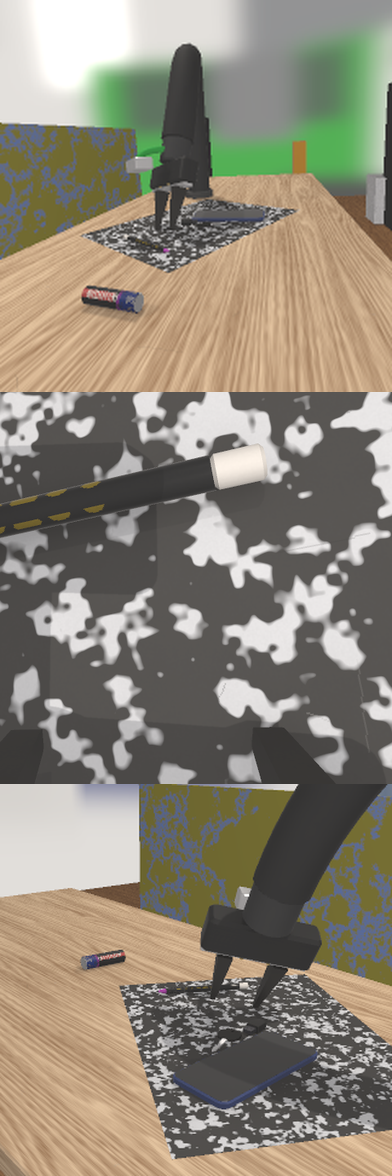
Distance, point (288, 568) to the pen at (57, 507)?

6.3cm

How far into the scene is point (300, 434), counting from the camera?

12.7cm

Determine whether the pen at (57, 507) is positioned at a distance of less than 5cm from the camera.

no

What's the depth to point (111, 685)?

12.6cm

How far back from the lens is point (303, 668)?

12.1cm

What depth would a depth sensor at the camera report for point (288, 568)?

12.4cm

